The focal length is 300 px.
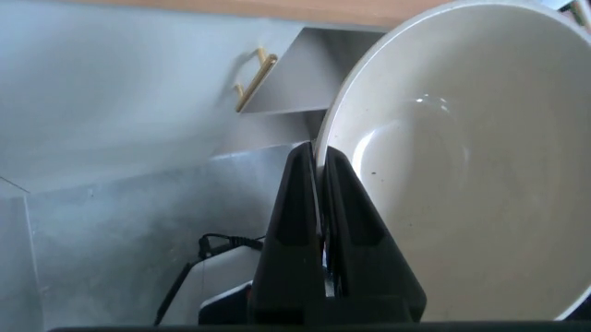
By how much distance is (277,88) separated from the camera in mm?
654

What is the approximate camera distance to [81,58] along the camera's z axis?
0.246m

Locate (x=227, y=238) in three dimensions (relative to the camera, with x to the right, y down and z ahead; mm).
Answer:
(-208, 212, 946)

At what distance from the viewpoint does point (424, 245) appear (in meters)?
0.171

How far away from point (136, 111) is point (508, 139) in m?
0.388

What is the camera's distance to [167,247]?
86.4cm

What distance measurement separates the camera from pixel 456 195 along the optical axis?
6.84 inches

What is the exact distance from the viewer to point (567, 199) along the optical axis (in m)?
0.148

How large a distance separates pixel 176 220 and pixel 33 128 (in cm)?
58.0

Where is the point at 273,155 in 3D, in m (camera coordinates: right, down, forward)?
(-0.074, -0.056, 1.092)

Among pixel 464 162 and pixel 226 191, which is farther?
pixel 226 191

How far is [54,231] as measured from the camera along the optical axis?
0.746m

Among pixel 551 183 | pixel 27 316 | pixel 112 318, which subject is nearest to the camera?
pixel 551 183

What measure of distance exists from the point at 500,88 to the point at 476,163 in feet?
0.137

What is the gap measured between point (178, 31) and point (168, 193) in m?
0.728

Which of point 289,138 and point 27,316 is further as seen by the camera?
point 289,138

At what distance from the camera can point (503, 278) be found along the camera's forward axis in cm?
15.3

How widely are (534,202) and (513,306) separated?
0.055 metres

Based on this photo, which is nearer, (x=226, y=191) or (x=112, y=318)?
(x=112, y=318)

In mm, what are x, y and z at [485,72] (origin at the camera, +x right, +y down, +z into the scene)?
(96, -49, 149)

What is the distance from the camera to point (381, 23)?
31.2 centimetres

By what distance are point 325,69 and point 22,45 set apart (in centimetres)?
60.6

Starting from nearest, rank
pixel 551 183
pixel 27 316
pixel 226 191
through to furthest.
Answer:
pixel 551 183 < pixel 27 316 < pixel 226 191
